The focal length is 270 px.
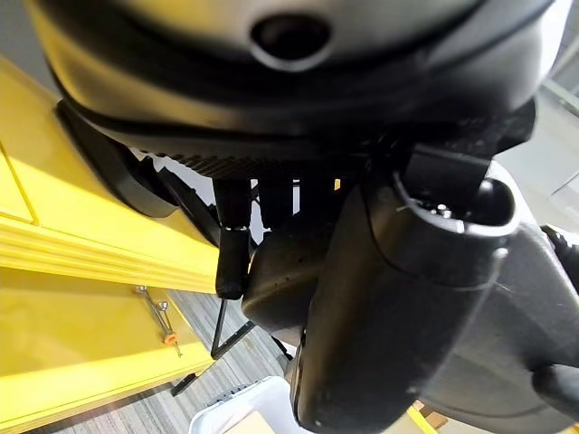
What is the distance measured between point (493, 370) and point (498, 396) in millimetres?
18

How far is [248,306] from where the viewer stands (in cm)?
11.9

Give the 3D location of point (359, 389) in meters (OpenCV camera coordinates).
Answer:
(0.017, 0.046, 0.079)

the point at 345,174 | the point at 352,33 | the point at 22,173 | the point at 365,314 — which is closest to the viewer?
the point at 352,33

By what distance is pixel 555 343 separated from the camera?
9.3 cm

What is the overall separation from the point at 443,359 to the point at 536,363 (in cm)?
5.9

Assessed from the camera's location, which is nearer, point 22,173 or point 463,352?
point 463,352

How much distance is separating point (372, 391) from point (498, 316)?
5.0 cm

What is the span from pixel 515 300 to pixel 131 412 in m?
1.12

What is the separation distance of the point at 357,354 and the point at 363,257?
0.03 meters

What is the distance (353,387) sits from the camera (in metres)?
0.08

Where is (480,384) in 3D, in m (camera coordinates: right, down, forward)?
(0.071, 0.061, 0.108)

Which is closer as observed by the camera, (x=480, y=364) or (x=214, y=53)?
(x=214, y=53)

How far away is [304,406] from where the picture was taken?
9.3cm

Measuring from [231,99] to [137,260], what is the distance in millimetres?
382

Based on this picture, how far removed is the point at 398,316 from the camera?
6.3 centimetres

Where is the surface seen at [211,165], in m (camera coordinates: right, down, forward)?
(-0.030, -0.021, 0.088)

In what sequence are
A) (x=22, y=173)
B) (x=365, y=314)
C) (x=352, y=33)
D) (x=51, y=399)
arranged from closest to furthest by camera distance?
(x=352, y=33)
(x=365, y=314)
(x=22, y=173)
(x=51, y=399)

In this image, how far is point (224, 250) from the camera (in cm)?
13.4

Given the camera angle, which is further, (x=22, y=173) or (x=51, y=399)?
(x=51, y=399)

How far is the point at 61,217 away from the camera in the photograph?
0.28 meters

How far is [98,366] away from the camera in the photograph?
25.33 inches

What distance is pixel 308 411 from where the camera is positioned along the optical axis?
0.300 ft
